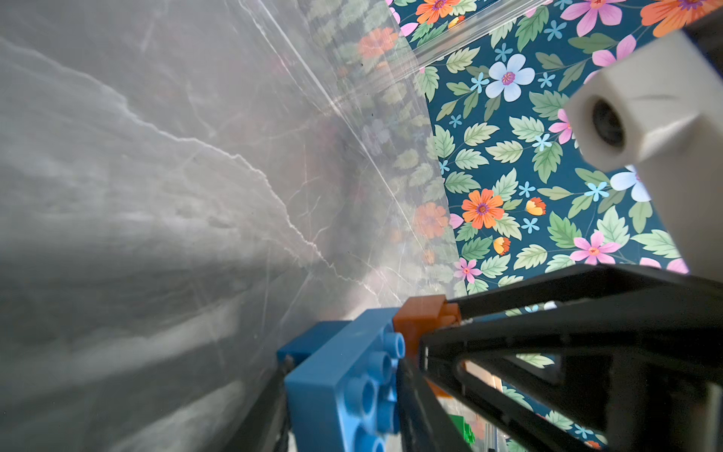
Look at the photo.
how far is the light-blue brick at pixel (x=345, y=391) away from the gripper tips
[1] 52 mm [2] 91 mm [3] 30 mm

[3]

